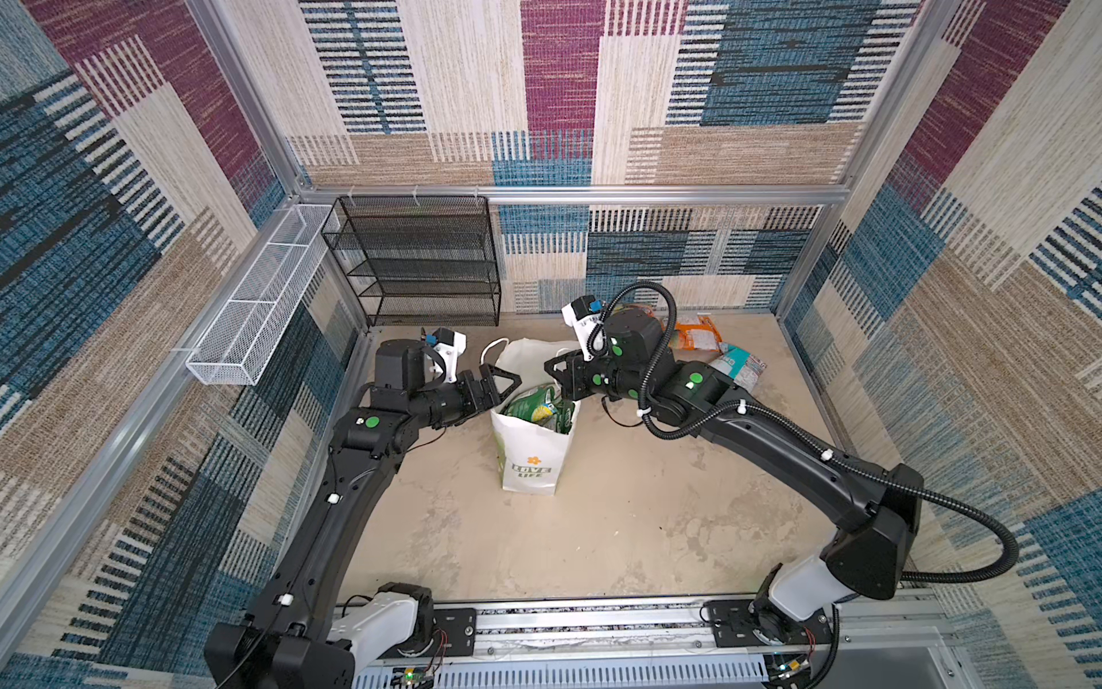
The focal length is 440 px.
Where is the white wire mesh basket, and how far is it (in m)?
(237, 348), 0.711 m
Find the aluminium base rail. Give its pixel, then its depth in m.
(660, 642), 0.741 m
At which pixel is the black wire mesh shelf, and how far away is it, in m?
(415, 260), 1.129 m
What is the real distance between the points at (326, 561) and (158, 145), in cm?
64.7
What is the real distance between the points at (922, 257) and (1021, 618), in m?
0.586
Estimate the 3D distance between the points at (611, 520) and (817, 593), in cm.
38.2
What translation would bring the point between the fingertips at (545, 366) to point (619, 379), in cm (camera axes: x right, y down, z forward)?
10.3, 1.6, -12.6
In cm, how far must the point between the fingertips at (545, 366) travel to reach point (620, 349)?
19.9
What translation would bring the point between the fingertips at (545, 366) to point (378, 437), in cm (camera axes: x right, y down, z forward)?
-18.7, 7.9, -21.7
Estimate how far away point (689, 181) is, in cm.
98.6
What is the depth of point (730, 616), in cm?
75.8
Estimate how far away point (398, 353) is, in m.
0.545
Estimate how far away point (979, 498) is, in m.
0.695
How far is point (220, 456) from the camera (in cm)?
73.3
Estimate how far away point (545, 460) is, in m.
0.780
